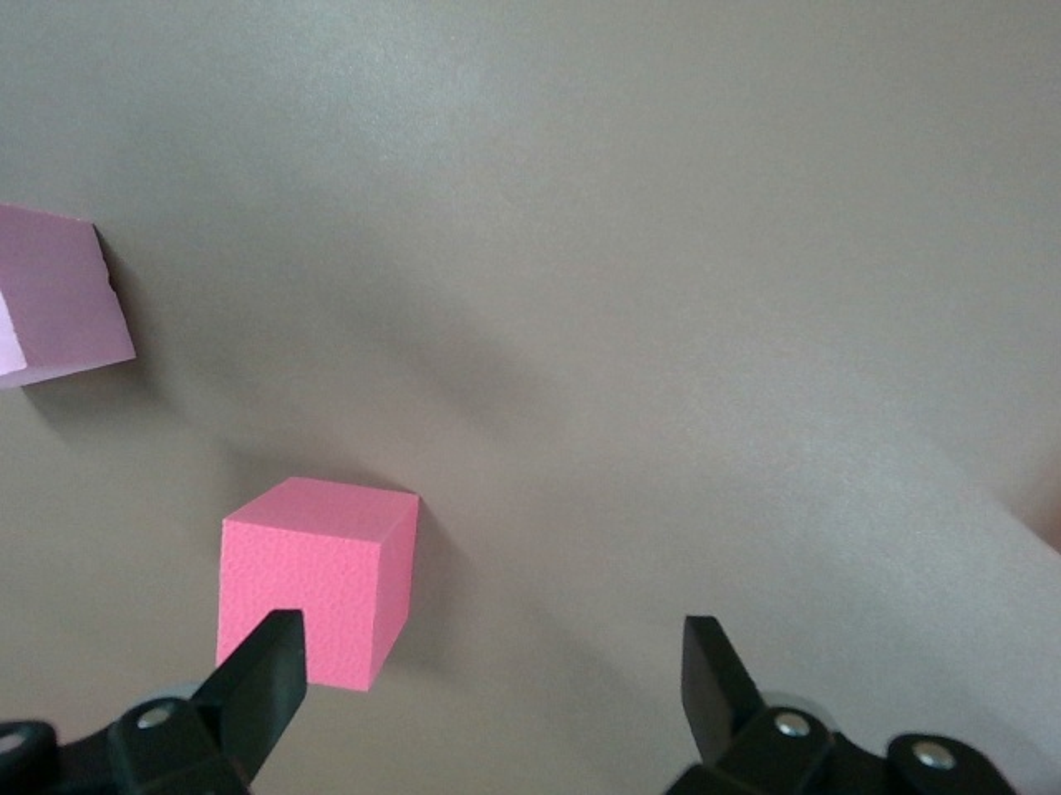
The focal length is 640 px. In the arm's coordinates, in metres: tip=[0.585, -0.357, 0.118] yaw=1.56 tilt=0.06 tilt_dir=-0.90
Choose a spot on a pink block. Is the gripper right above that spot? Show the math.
Pink block: pixel (317, 577)
Going straight down, the gripper lands at: (525, 509)
Offset right in the picture ≈ -0.073 m
Offset up in the picture ≈ -0.008 m
Picture right, in the arm's axes = (cos(yaw), sin(yaw)) = (cos(1.56), sin(1.56)) = (0.011, 1.000)
Picture up, in the arm's axes = (-sin(yaw), cos(yaw)) = (-1.000, 0.011)
Move = offset right × picture right + offset up × picture up = -0.073 × (0.011, 1.000) + (-0.008) × (-1.000, 0.011) = (0.007, -0.073) m
New position = tip + move = (0.585, -0.357) + (0.007, -0.073) = (0.592, -0.430) m
Length of the move = √(0.007² + (-0.073)²) = 0.073 m
Lined up (within 0.02 m)? 0.073 ≥ 0.02, so no
